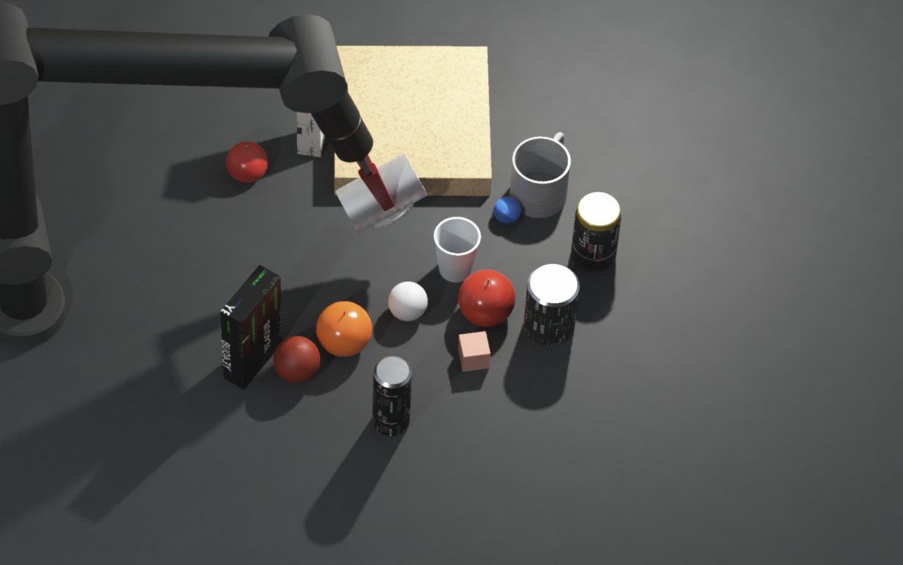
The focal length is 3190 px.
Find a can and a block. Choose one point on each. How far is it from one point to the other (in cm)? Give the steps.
Can: pixel (551, 304), depth ~ 450.0 cm
Block: pixel (474, 351), depth ~ 453.4 cm
Offset across the image ~ 12.7 cm
Depth offset = 453.4 - 450.0 = 3.4 cm
Straight-line distance = sqrt(offset across the image**2 + depth offset**2) = sqrt(12.7**2 + 3.4**2) = 13.1 cm
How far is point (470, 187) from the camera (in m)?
4.717
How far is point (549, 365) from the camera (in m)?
4.571
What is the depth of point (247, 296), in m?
4.412
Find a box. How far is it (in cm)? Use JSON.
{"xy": [251, 326], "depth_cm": 442.9}
